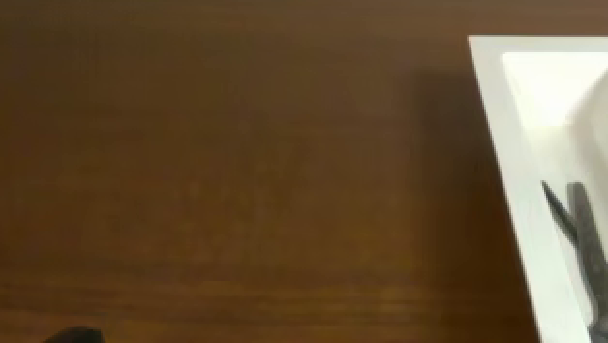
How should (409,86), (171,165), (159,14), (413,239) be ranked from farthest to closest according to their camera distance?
(159,14) > (409,86) > (171,165) > (413,239)

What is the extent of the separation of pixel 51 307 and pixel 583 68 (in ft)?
1.017

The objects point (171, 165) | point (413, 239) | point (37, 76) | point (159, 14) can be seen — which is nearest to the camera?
point (413, 239)

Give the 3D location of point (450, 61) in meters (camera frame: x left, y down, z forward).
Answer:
(-0.107, -0.081, 0.448)

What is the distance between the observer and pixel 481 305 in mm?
288

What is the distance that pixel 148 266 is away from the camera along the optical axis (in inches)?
12.90

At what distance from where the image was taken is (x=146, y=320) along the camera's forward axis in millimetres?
303

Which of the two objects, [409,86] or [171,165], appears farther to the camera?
[409,86]

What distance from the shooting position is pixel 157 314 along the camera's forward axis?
30.4 cm

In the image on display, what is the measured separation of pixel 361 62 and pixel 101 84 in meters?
0.180

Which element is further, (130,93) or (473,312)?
(130,93)

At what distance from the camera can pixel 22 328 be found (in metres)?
0.308

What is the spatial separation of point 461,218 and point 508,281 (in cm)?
4.8

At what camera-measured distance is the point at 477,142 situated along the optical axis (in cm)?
37.6

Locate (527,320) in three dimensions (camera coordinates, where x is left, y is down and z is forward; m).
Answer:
(-0.102, 0.068, 0.278)

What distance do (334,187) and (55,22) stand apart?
30.3 centimetres

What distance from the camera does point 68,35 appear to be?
515 mm

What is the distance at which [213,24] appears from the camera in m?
0.515

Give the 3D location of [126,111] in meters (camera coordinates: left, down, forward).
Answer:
(0.112, -0.040, 0.431)

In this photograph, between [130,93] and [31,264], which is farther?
[130,93]

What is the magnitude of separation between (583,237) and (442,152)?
0.327ft

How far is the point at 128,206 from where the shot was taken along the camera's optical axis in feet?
1.189

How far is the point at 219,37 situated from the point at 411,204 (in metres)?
0.232
